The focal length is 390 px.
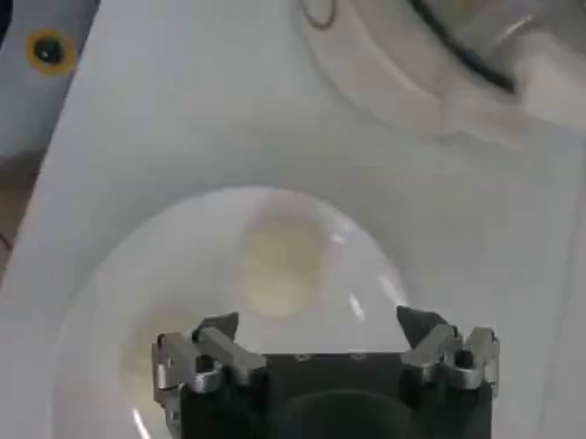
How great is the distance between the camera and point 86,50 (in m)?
0.322

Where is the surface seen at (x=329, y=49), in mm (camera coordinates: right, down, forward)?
(34, -156, 359)

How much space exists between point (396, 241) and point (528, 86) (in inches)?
8.37

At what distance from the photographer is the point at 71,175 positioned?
312 mm

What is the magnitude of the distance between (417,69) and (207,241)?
0.222m

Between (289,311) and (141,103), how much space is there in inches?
8.88

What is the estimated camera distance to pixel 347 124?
400 mm

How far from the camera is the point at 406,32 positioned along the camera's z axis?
0.280 meters

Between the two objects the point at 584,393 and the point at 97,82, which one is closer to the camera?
the point at 97,82

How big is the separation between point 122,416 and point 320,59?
1.186ft

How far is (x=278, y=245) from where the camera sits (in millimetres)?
360

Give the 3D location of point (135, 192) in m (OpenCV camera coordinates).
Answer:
(-0.131, -0.022, 0.327)

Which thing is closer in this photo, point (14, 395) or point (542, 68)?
point (542, 68)

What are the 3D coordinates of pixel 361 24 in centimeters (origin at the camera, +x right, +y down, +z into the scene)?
(5.4, -15.3, 30.5)

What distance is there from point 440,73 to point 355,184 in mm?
141

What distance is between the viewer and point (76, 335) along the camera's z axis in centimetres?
30.3

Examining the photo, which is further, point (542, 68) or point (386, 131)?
point (386, 131)

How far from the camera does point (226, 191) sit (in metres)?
0.341

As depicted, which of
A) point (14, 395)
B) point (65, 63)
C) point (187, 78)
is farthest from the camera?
point (65, 63)

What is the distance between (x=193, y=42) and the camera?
353 mm

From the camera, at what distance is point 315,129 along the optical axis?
1.269 ft

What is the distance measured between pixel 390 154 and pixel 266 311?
0.687 feet

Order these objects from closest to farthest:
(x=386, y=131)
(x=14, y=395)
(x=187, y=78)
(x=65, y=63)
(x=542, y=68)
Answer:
(x=542, y=68) < (x=14, y=395) < (x=187, y=78) < (x=386, y=131) < (x=65, y=63)
